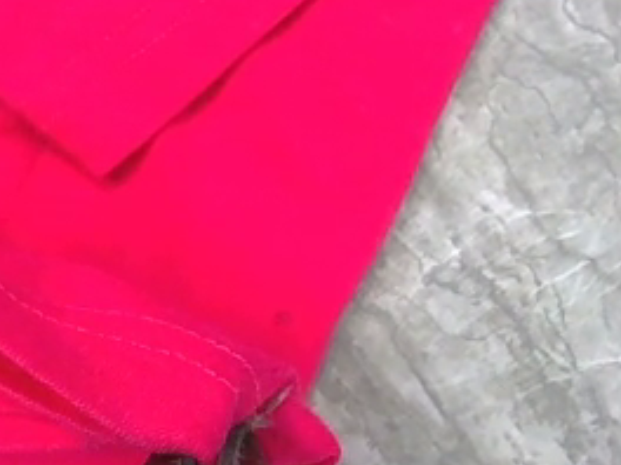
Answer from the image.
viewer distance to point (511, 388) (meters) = 0.23
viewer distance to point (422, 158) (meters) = 0.22
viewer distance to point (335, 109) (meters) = 0.22
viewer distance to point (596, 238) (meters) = 0.23
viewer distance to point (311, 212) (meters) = 0.22
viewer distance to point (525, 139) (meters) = 0.23
